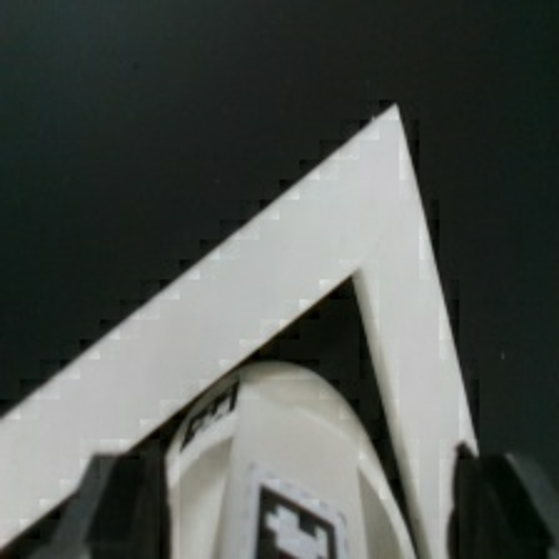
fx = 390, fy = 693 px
Query: Depth estimate for pixel (x=61, y=63), please. Roughly is fine.
Result: 0.14 m.
Query: I'd like the distance from the camera to pixel (x=46, y=268). Roughly is fine.
Result: 0.15 m.
Query: What's the z-distance of pixel (x=485, y=123) from the camera? Roughly is fine.
Result: 0.14 m.
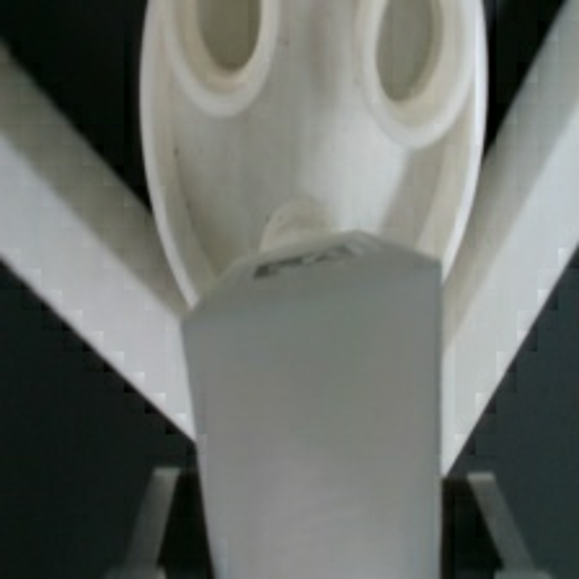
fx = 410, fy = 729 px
Query: Depth estimate for pixel (x=394, y=192), please. Roughly is fine.
Result: 0.15 m.
Query: I'd like the distance from the camera to pixel (x=562, y=445). Roughly is fine.
Result: 0.18 m.
Query: What's the z-distance of pixel (x=125, y=394) from the camera? Roughly is fine.
Result: 0.17 m.
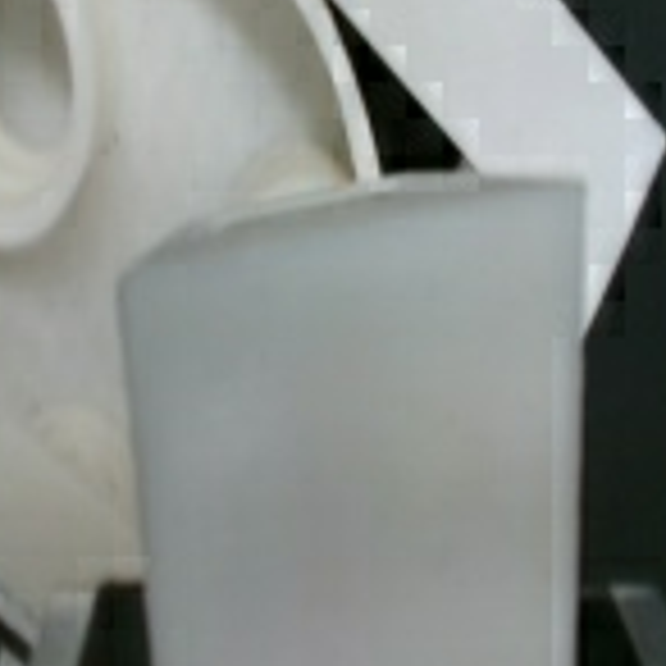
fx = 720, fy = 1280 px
Query: Depth estimate for pixel (x=618, y=531), please. Roughly is fine.
Result: 0.18 m.
Query: I'd like the distance from the camera to pixel (x=66, y=380). Roughly is fine.
Result: 0.15 m.
Query: What's the z-distance of pixel (x=130, y=61) from the camera? Roughly is fine.
Result: 0.14 m.
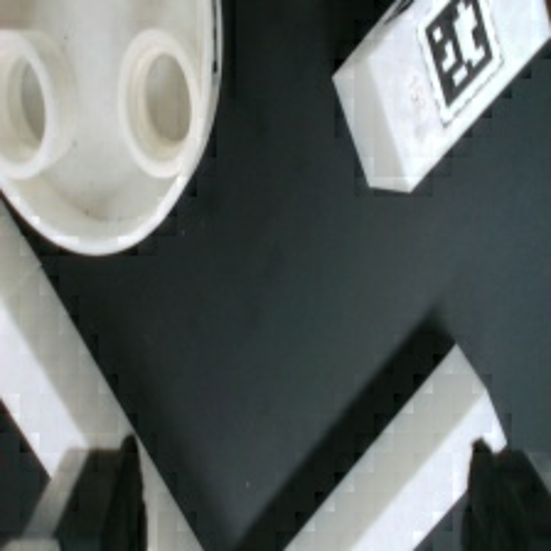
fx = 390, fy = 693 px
Query: Depth estimate for pixel (x=377, y=380), please. Roughly is fine.
Result: 0.21 m.
Query: I'd like the distance from the camera to pixel (x=350, y=355). Roughly is fine.
Result: 0.21 m.
Query: What's the z-distance of pixel (x=338, y=60) from the camera? Roughly is fine.
Result: 0.18 m.
